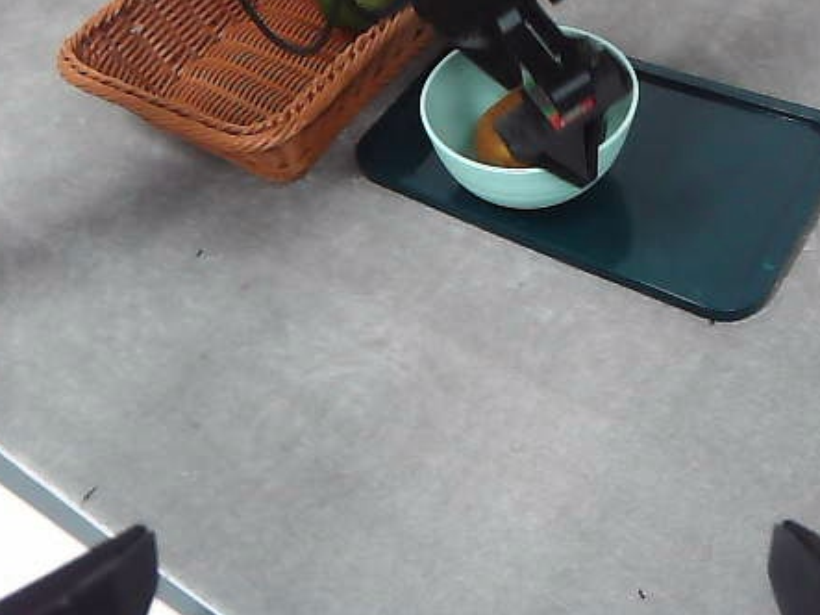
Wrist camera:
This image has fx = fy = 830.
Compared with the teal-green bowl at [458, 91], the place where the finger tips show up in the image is lower.
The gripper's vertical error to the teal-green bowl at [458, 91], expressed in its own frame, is 36 mm up.
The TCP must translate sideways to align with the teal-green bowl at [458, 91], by 3 mm to the left.
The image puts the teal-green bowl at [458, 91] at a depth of 488 mm.
